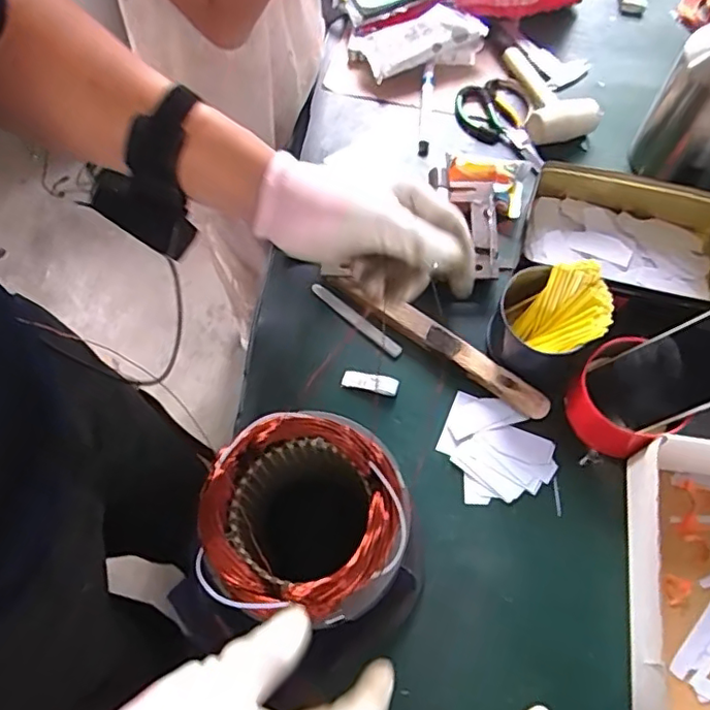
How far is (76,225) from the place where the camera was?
1.825 m

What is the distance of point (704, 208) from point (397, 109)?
1.332 feet

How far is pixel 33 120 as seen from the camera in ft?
1.265

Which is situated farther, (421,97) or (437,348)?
(421,97)

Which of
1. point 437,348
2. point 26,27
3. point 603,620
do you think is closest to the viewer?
point 26,27

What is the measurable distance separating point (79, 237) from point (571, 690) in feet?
5.811

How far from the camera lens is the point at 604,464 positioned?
23.75 inches

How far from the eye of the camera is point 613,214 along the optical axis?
27.97 inches

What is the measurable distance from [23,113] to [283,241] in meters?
0.182

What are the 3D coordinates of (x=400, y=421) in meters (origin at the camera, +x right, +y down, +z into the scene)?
(0.048, 0.070, 0.630)

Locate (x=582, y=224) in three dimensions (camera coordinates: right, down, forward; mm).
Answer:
(267, -153, 701)

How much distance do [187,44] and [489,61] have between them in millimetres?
415

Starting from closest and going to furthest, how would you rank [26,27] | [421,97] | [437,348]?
[26,27] < [437,348] < [421,97]

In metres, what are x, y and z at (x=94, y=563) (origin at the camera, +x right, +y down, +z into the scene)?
(-0.240, 0.193, 0.552)

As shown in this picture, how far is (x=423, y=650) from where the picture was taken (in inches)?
21.41

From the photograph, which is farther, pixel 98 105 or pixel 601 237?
pixel 601 237

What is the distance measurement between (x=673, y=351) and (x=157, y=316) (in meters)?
1.288

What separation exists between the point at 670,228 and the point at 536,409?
29.2cm

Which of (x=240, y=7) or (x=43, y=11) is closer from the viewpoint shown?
(x=43, y=11)

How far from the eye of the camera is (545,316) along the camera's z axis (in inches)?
24.26

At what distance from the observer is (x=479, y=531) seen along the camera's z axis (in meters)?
0.585

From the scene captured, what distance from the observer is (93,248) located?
1.792 m

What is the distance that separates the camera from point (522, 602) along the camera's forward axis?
55.3cm
